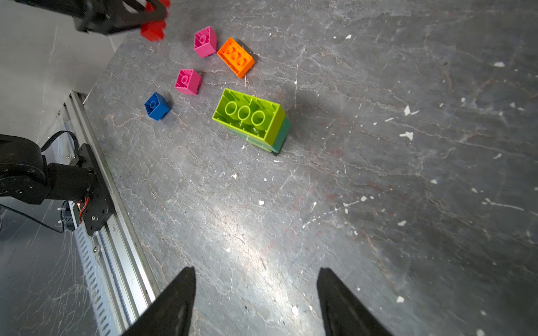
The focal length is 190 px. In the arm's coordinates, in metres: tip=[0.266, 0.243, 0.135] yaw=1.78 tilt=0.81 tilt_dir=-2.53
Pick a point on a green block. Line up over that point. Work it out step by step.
Green block: at (253, 117)
Spot straight below the gripper: (304, 248)
Gap right in the picture ≈ -0.025 m
Gap up in the picture ≈ 0.110 m
Picture right, in the arm's axes = (cos(yaw), sin(yaw)) = (cos(1.78), sin(1.78)) = (-0.208, 0.978)
Picture up, in the arm's axes = (-sin(yaw), cos(yaw)) = (-0.978, -0.208)
Move = gap right · picture right + gap up · picture up = -0.025 · (-0.208, 0.978) + 0.110 · (-0.978, -0.208) = (-0.102, -0.047) m
Goal = tip + move = (0.266, 0.243) + (-0.102, -0.047) = (0.164, 0.196) m
Length of the move = √((-0.102)² + (-0.047)²) = 0.112 m
Lined up already (within 0.02 m)? 0.112 ≥ 0.02, so no
